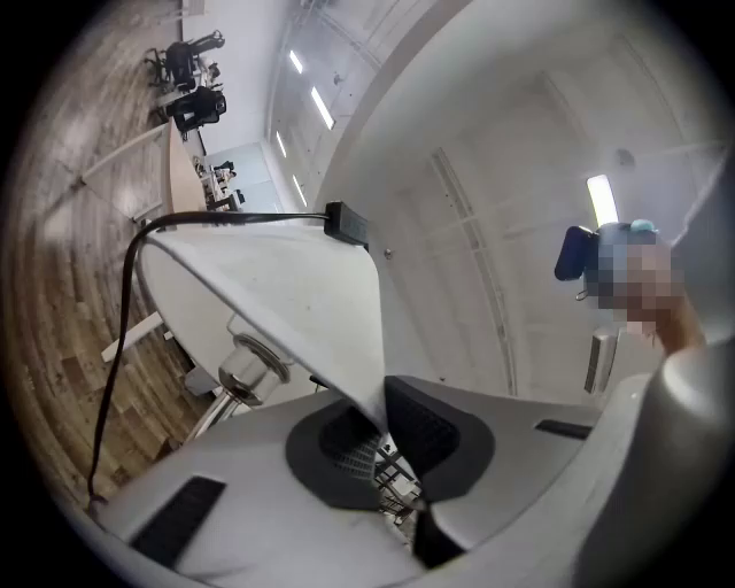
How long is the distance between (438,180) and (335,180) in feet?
4.65

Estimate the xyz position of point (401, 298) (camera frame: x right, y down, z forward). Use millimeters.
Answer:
(733, 148, 4252)

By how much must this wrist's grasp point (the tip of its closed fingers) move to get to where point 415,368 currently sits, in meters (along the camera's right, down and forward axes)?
(1.385, 2.401, 5.119)

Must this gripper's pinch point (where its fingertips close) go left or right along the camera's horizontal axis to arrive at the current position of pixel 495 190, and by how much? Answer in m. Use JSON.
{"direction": "right", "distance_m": 1.376}

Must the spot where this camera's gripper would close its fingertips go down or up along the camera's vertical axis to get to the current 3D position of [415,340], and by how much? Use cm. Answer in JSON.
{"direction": "down", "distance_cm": 129.7}

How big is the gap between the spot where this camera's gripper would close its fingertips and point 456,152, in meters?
2.52

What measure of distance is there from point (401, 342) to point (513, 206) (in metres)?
4.53

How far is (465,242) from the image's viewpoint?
2258mm

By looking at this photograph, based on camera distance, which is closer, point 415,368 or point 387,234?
point 387,234

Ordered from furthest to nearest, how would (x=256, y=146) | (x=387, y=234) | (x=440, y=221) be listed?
1. (x=256, y=146)
2. (x=387, y=234)
3. (x=440, y=221)

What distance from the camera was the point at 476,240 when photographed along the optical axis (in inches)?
80.24

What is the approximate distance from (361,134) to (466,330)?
3.41 m

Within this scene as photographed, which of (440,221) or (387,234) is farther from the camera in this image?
(387,234)

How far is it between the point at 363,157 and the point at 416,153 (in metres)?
0.73

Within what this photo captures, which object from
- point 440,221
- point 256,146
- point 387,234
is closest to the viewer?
point 440,221

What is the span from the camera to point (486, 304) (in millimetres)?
2398

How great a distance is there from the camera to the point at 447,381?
4226 mm

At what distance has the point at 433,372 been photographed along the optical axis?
4.55 metres

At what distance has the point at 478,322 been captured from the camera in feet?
8.92

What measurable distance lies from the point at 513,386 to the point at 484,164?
11.595 feet

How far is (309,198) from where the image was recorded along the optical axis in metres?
5.14

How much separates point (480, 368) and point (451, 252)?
2.49 meters

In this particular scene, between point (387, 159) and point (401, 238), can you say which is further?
point (401, 238)

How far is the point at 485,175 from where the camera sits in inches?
60.24

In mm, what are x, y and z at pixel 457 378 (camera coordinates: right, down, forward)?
(2168, 2190, 3859)

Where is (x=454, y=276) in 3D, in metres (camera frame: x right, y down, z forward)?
(1.385, -0.268, 2.750)

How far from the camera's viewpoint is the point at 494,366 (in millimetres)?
2734
